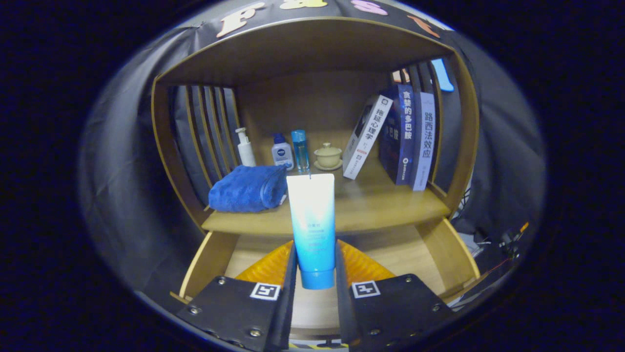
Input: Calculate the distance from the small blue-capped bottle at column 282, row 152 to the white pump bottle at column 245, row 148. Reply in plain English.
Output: Roughly 117 mm.
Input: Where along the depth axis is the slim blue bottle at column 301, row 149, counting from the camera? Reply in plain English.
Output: The camera is 450 mm from the slim blue bottle at column 301, row 149.
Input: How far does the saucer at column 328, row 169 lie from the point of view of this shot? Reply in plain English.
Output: Estimated at 451 mm.
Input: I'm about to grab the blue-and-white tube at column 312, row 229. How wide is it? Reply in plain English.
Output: 34 mm wide.
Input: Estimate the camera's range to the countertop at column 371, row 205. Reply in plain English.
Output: The depth is 304 mm.
